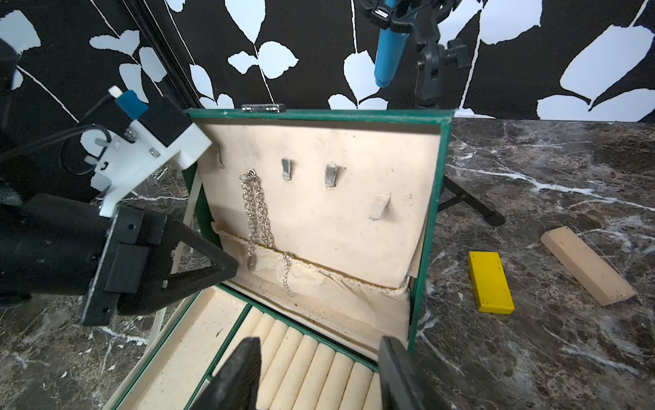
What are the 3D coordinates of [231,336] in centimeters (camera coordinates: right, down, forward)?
(-9.4, 11.9, 23.1)

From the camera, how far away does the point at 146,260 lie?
0.14 m

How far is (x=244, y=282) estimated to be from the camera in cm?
26.4

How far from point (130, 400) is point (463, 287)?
338 millimetres

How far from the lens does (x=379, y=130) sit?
148mm

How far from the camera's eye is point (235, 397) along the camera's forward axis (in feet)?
0.22

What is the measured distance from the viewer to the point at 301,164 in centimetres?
18.5

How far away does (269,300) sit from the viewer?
244 millimetres

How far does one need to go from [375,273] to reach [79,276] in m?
0.19

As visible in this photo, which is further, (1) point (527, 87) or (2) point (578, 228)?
(1) point (527, 87)

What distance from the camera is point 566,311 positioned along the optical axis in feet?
0.81

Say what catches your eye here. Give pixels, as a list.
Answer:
- jewelry chain [258, 212]

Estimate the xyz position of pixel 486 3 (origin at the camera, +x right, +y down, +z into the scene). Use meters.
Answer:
(0.222, -0.263, 0.355)

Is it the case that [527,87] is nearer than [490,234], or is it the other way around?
[490,234]

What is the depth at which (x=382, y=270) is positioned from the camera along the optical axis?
0.608 ft

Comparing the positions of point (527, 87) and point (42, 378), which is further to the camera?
point (527, 87)

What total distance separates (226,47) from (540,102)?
626 millimetres

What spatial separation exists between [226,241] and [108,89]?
57.0 centimetres
